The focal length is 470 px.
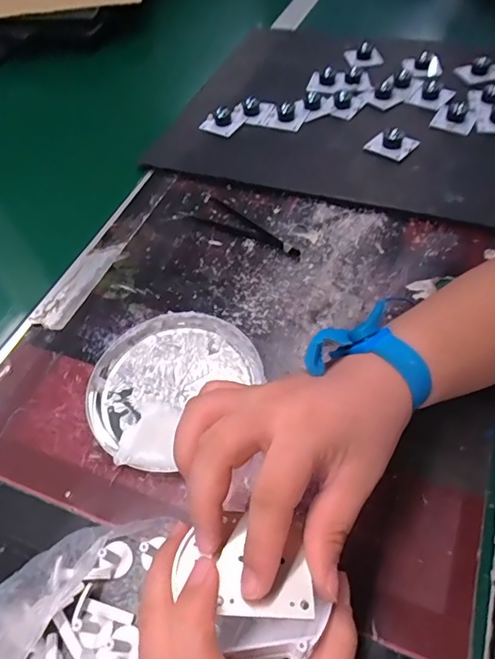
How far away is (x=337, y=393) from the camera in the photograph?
21.5 cm

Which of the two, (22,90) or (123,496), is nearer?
(123,496)

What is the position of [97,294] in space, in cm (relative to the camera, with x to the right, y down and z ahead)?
(-13.4, -3.1, 42.2)

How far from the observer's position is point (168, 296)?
413 millimetres

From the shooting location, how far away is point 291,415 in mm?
204

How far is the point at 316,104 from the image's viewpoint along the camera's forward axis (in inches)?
22.06

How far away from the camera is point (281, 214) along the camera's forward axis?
466 mm

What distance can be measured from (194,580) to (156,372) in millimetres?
212

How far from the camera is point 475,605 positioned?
0.264 meters

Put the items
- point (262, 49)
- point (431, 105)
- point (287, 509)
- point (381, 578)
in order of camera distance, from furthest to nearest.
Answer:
point (262, 49) > point (431, 105) > point (381, 578) > point (287, 509)

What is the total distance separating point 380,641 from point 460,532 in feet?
0.258

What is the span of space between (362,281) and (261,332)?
0.101 meters

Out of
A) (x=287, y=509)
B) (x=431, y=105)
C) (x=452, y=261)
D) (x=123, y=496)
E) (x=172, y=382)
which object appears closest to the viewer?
(x=287, y=509)

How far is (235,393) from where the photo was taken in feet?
0.728

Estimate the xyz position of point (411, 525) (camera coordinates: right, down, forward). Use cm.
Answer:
(10.1, 12.0, 28.9)

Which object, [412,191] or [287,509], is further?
[412,191]

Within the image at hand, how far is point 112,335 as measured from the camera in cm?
39.4

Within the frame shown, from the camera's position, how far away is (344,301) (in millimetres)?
395

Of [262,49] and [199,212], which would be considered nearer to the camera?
[199,212]

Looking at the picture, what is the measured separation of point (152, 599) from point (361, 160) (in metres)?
0.462

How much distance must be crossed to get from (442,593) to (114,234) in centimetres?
39.7

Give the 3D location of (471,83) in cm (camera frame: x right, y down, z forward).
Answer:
(28.1, -30.9, 59.0)

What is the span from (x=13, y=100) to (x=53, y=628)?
779 mm
